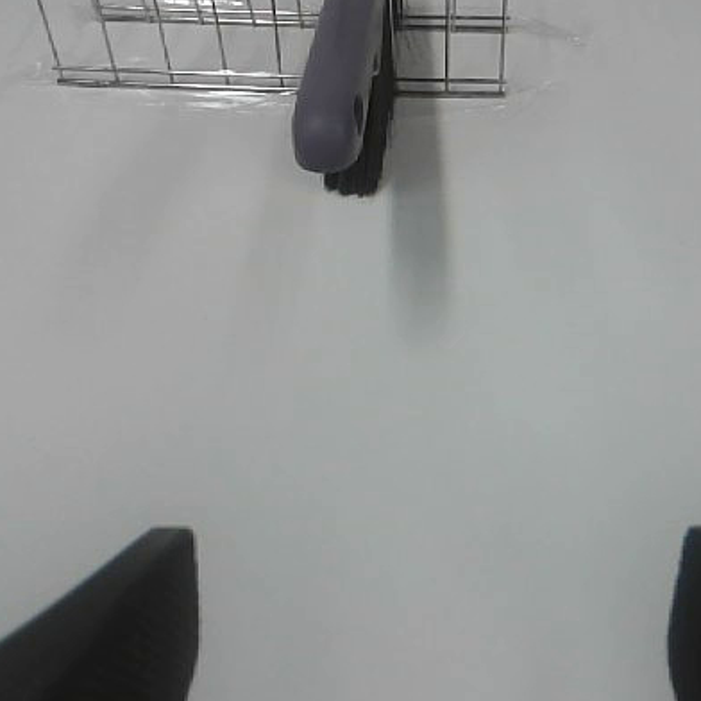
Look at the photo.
0.4 meters forward along the gripper axis — would that still leave it short of the purple-grey brush located at (344, 79)? -> Nope
Say whether the arm needs to shift left or right to align with the purple-grey brush located at (344, 79). -> left
how much up/down does the arm need to go, in the tool frame, to face the purple-grey brush located at (344, 79) straight on
[m] -> up: 0.048
